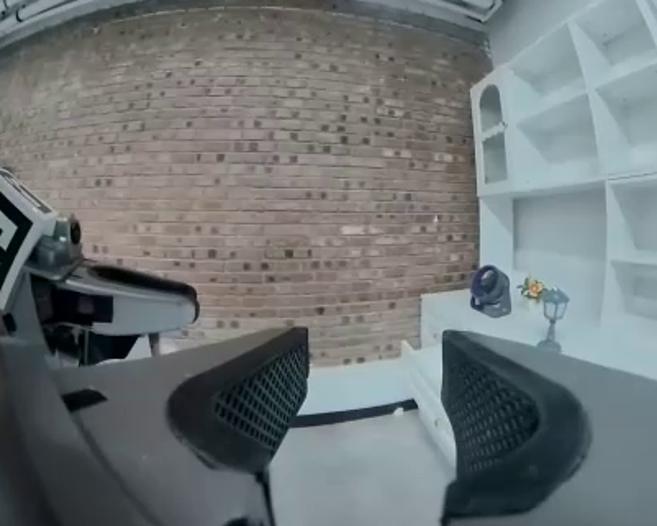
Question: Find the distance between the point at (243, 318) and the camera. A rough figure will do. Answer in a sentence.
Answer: Looking through the camera, the point at (243, 318) is about 1.28 meters away.

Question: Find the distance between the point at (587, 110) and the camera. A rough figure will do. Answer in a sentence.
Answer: Looking through the camera, the point at (587, 110) is about 0.52 meters away.

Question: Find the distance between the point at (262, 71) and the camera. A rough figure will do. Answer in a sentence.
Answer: Looking through the camera, the point at (262, 71) is about 1.08 meters away.

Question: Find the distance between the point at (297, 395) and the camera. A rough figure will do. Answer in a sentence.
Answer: Looking through the camera, the point at (297, 395) is about 0.10 meters away.

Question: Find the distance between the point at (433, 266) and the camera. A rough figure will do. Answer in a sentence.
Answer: Looking through the camera, the point at (433, 266) is about 1.32 meters away.

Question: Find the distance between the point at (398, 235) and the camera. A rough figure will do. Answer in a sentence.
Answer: Looking through the camera, the point at (398, 235) is about 1.28 meters away.

